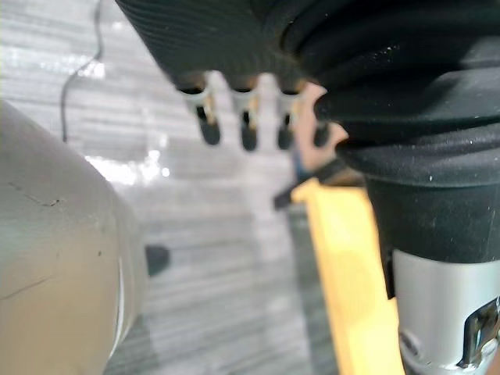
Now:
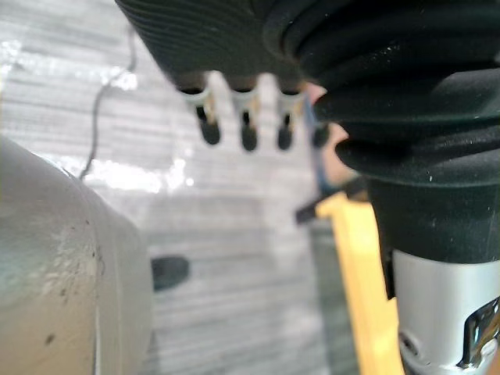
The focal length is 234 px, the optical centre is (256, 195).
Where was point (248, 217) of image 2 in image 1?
[226, 205]
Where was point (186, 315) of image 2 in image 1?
[168, 301]
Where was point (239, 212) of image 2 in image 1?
[217, 201]
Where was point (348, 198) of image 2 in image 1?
[321, 183]
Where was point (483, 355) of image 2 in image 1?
on the gripper
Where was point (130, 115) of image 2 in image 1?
[100, 106]
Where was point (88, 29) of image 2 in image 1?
[51, 16]
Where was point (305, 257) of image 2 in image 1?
[282, 241]
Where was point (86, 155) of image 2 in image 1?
hidden
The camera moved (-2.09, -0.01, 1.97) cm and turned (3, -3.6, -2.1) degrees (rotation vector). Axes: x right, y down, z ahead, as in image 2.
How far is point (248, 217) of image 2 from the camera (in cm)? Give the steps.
In image 1: (226, 205)
Lens distortion: small
With the camera's turn undone = (226, 205) rotated by (-3, 3.6, 2.1) degrees = (240, 216)
Shift in x = 240 − 248 = -8 px, too small to triangulate
Estimated depth ≈ 62.0 cm
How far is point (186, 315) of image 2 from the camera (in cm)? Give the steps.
In image 1: (168, 301)
Lens distortion: small
With the camera's turn undone = (168, 301) rotated by (-3, 3.6, 2.1) degrees = (178, 311)
Shift in x = 178 − 186 = -8 px, too small to triangulate
Estimated depth ≈ 48.6 cm
